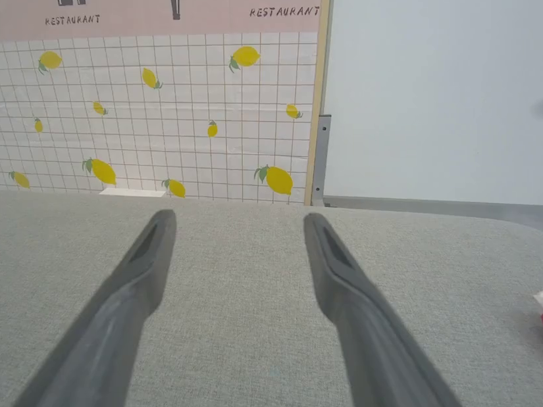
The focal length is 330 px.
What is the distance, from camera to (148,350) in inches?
9.71

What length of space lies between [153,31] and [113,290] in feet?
3.181

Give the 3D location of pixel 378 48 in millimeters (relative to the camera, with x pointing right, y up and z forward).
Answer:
(300, 438, 942)

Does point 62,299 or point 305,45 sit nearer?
point 62,299

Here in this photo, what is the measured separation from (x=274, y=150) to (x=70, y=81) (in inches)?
26.24

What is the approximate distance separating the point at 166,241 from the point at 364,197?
1.121 m

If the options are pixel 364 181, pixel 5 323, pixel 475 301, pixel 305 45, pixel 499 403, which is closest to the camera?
pixel 499 403

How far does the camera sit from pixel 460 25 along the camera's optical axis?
0.920 metres

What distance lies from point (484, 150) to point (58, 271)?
118.5cm

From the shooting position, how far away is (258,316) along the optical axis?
0.938 ft

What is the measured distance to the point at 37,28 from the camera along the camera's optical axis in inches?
33.37

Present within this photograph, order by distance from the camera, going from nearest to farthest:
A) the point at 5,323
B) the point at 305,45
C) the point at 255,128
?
the point at 5,323 < the point at 305,45 < the point at 255,128

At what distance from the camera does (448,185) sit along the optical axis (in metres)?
1.131

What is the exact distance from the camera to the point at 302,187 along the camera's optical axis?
3.334 ft

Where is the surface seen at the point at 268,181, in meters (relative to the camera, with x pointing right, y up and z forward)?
(-0.009, 0.070, 1.015)

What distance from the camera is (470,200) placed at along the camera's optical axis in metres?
1.155

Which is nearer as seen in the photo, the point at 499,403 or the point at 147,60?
the point at 499,403

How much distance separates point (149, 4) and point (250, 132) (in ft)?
1.461

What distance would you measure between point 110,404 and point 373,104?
3.507 feet

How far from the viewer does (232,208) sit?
1.582 feet

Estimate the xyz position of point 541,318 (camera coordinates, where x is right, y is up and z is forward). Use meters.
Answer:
(0.234, -0.100, 0.310)

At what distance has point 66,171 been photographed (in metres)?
1.061

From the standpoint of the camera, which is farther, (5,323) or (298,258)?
(298,258)
